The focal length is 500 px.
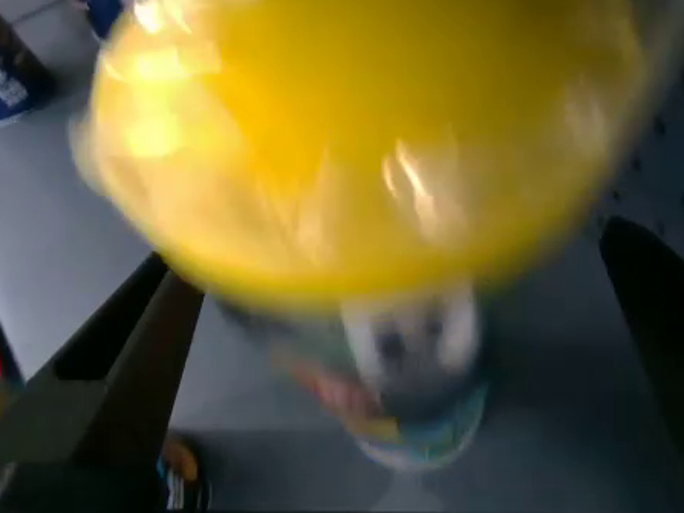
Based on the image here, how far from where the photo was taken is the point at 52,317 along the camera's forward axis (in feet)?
0.937

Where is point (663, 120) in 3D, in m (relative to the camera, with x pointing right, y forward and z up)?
(0.131, 0.196, 0.056)

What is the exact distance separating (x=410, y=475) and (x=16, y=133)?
1.156 feet

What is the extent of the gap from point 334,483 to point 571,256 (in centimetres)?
16.8

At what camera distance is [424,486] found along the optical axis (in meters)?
0.220

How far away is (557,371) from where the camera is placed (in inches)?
9.31

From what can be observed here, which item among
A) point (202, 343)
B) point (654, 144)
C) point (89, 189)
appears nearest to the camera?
point (654, 144)

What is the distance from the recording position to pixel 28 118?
0.372 metres

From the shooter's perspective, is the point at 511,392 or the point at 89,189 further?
the point at 89,189

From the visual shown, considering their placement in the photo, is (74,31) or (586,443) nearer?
(586,443)

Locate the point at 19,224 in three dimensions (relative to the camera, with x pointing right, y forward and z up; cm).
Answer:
(-20.2, 32.2, 2.0)

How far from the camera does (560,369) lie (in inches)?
9.31

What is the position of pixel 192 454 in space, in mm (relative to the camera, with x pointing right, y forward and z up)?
(-71, 241, -93)

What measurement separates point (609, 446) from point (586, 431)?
1.1 cm

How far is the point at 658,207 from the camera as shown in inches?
8.76

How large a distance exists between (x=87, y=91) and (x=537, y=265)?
34.3 centimetres

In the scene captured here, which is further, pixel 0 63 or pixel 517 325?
pixel 0 63

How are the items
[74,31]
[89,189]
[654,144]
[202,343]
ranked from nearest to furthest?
1. [654,144]
2. [202,343]
3. [89,189]
4. [74,31]

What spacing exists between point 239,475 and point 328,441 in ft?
0.140

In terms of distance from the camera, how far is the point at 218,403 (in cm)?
25.1

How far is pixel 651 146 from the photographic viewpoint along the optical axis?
208mm

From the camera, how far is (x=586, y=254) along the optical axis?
26.4 cm

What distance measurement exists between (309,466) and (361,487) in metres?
0.025
